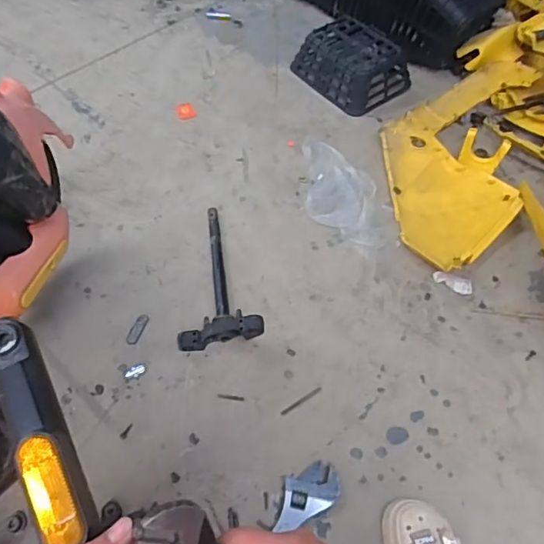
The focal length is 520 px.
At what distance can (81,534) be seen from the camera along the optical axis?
12.55 inches

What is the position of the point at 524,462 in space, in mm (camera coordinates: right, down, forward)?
(459, 347, 946)

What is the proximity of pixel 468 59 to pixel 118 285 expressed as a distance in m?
1.27

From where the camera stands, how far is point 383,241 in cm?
123.1

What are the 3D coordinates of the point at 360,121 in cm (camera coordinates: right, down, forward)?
(25.8, -43.7, 151.3)

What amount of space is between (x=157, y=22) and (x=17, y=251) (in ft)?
4.05

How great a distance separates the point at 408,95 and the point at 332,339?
0.94 metres

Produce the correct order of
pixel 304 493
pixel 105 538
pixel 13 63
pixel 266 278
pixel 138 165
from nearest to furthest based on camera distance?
1. pixel 105 538
2. pixel 304 493
3. pixel 266 278
4. pixel 138 165
5. pixel 13 63

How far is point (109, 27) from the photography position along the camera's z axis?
170.7 centimetres

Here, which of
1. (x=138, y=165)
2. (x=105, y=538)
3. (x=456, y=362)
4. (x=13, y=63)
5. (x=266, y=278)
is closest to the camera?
(x=105, y=538)

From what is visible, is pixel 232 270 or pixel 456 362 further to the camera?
pixel 232 270

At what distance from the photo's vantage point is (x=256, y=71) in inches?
64.76

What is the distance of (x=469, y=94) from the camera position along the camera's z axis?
155.5 centimetres

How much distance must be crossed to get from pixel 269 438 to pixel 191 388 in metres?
0.18

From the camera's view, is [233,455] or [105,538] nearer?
[105,538]

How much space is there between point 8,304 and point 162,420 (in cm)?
34.9

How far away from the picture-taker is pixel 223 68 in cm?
163.9

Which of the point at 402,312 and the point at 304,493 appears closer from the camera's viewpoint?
the point at 304,493

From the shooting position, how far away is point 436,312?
114.0 centimetres

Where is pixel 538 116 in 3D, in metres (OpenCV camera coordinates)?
(0.771, -0.449, 1.500)

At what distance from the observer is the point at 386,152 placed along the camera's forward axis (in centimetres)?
142.1

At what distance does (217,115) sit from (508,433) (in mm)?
1091

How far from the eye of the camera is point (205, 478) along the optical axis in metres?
0.90
